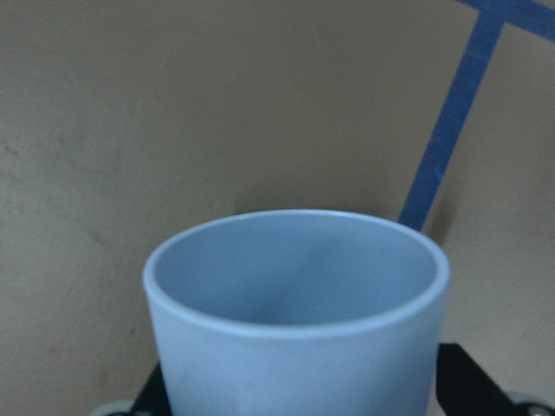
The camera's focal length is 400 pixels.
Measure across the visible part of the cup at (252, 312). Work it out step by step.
True span ≈ 8.6 cm
Edge pixels: (150, 312), (442, 312)
Span in pixels = 442 - 150 = 292 px
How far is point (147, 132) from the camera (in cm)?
14.2
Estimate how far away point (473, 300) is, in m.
0.162
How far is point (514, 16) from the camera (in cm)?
14.4
